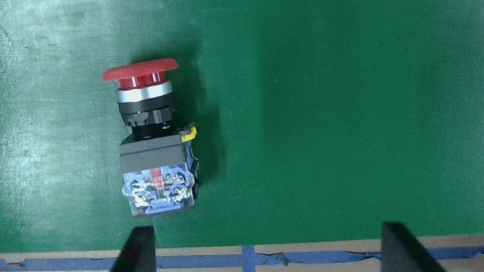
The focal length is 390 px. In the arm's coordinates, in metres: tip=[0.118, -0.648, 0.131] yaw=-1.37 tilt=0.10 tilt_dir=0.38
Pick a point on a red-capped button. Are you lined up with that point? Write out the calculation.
Red-capped button: at (143, 74)
Where the gripper would land: (259, 190)
Offset right in the image ≈ -0.059 m
Offset up in the image ≈ 0.067 m
Image right, in the arm's axes = (cos(yaw), sin(yaw)) = (cos(-1.37), sin(-1.37)) = (0.199, -0.980)
Image up, in the arm's axes = (-sin(yaw), cos(yaw)) = (0.980, 0.199)
Move = offset right · image right + offset up · image up = -0.059 · (0.199, -0.980) + 0.067 · (0.980, 0.199) = (0.054, 0.071) m
Goal = tip + move = (0.118, -0.648) + (0.054, 0.071) = (0.172, -0.577) m
Length of the move = √(0.054² + 0.071²) = 0.089 m
Lined up (within 0.02 m)? 0.089 ≥ 0.02, so no
